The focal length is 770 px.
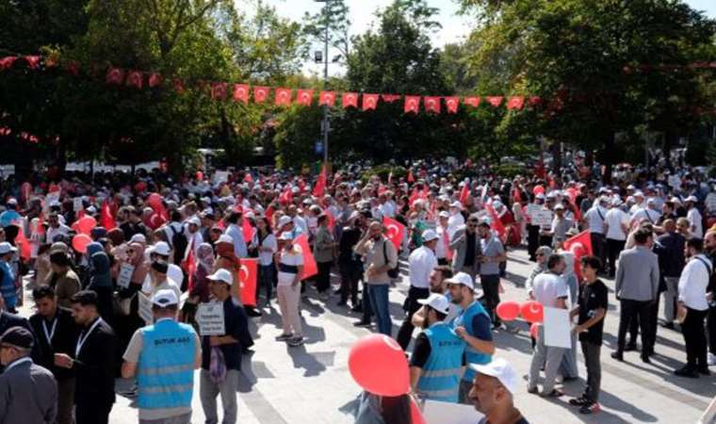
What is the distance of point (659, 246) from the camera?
11.7 m

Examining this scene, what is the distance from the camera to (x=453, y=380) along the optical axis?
5.91 meters

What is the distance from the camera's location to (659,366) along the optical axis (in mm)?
10109

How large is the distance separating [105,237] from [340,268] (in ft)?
13.7

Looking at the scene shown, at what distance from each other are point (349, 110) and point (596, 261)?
1226 inches

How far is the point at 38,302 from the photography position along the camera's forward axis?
6590mm

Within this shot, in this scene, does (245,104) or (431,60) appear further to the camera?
(431,60)

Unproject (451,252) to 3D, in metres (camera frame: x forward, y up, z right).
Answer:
(13.05, -0.68, 1.59)

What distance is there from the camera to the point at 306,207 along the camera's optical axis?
16062mm

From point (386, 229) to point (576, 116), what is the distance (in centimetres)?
1647

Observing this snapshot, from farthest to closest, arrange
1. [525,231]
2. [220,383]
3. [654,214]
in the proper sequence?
1. [525,231]
2. [654,214]
3. [220,383]

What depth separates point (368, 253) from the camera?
10984 mm

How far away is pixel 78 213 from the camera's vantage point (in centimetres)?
1717

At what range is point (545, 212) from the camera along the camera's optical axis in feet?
53.1

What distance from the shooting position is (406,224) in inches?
695

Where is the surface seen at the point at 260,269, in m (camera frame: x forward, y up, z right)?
(13.87, -1.04, -1.75)

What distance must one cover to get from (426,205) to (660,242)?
701cm

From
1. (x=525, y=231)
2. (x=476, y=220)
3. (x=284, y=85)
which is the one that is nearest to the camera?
(x=476, y=220)

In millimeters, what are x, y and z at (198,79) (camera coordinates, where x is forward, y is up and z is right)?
(24219, 4158, -5016)

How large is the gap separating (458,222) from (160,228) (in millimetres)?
5313

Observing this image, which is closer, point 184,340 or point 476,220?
point 184,340

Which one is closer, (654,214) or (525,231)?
(654,214)

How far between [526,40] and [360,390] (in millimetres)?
22025
